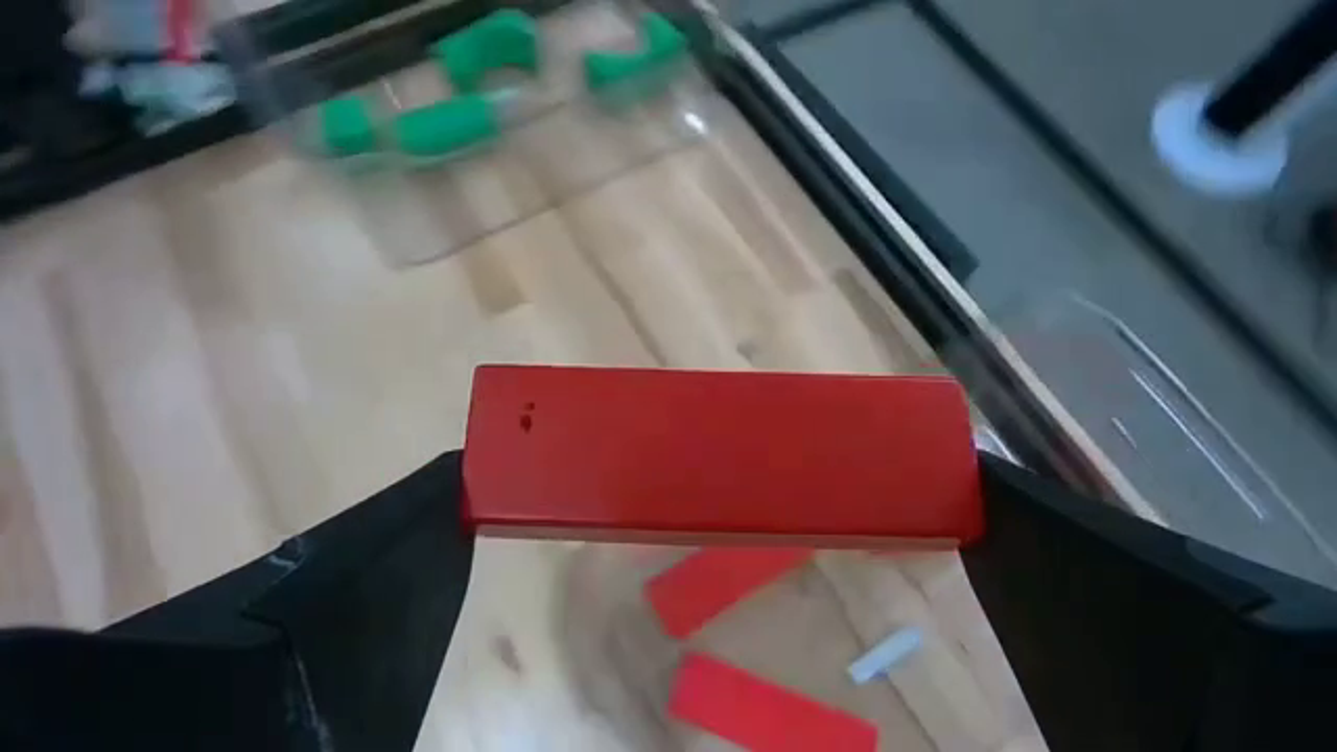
Assuming they are the same real size, which would fill more of this camera's frame, the green block at <494, 44> or the red block at <615, 452>?
[A] the green block
[B] the red block
[B] the red block
If you spun the picture half a turn, which of the red block at <615, 452> or the green block at <494, 44> would sit lower in the frame?
[A] the red block
[B] the green block
[B] the green block
Suppose you list the objects from nearest to farthest relative to the camera. Is the green block at <494, 44> listed later than the red block at <615, 452>?
[A] no
[B] yes
[B] yes
